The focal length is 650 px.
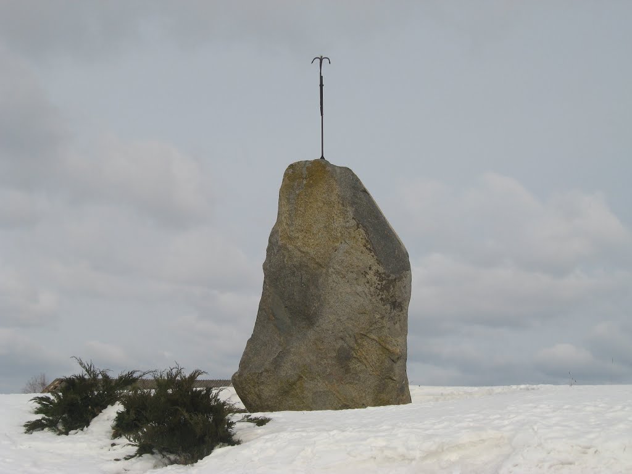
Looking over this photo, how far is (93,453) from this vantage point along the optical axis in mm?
9797

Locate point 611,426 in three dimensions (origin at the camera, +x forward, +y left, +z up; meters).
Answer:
(6.84, -3.11, -1.99)

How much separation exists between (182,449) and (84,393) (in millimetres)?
3556

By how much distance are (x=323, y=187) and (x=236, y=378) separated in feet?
12.5

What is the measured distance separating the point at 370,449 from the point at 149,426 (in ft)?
11.6

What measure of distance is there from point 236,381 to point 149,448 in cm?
280

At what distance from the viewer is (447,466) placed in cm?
661

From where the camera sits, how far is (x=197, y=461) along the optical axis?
8.47 metres

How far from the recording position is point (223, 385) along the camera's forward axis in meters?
19.6

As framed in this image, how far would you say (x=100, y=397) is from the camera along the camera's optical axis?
1160cm

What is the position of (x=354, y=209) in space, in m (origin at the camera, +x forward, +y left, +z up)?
(11.59, -0.69, 0.49)

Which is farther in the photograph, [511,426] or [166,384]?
[166,384]

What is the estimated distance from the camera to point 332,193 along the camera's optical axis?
460 inches

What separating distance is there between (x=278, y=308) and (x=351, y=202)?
2.32 meters

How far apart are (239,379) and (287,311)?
1.52 metres

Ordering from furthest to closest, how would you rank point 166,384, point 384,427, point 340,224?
point 340,224
point 166,384
point 384,427

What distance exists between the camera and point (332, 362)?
1113cm

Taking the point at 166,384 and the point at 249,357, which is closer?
the point at 166,384

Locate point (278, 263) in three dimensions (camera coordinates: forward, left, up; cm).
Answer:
(1179, 69, -49)

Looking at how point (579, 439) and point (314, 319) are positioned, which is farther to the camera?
point (314, 319)

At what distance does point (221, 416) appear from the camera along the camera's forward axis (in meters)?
9.12

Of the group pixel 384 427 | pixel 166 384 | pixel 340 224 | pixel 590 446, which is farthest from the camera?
pixel 340 224

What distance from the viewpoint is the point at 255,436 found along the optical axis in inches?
350
